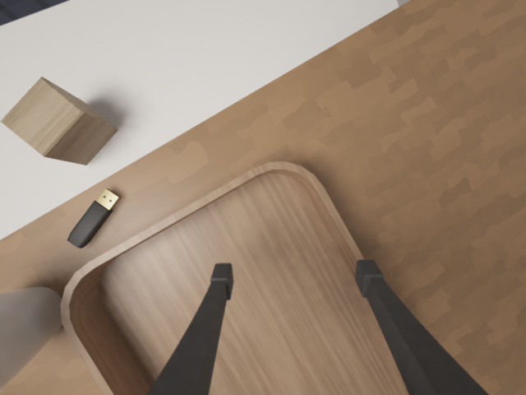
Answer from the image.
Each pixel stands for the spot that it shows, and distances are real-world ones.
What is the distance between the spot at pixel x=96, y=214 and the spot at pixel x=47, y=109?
75mm
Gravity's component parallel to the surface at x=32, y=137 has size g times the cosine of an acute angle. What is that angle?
90 deg
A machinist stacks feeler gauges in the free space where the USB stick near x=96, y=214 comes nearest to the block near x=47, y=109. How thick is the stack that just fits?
24mm
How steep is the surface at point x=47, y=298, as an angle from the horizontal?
79 deg
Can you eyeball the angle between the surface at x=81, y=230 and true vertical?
90 deg
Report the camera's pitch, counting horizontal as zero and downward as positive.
86 deg
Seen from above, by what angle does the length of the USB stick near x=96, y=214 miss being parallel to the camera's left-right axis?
54 deg
